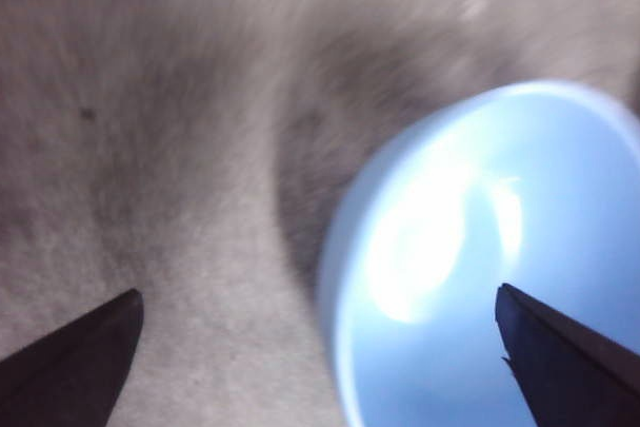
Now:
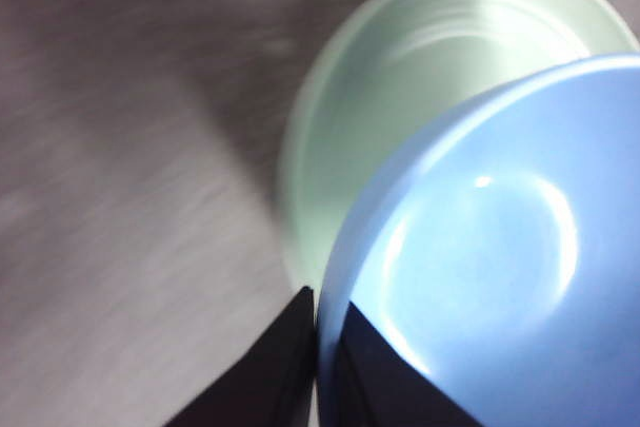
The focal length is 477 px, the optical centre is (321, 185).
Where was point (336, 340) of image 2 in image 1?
on the gripper
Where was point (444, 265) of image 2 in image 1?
out of view
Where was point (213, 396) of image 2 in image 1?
on the gripper
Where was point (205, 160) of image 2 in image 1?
[604, 51]
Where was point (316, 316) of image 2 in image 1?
on the gripper
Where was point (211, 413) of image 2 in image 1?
on the gripper
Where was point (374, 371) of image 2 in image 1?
on the gripper
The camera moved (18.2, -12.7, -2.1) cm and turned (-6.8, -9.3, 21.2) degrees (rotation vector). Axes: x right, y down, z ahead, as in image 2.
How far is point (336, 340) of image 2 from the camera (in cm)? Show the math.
Same point in image 1: it moves with the camera, so can't triangulate
Depth: about 9.5 cm
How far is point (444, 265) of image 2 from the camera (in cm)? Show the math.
Same point in image 1: out of view, so can't triangulate
Depth: about 16.9 cm
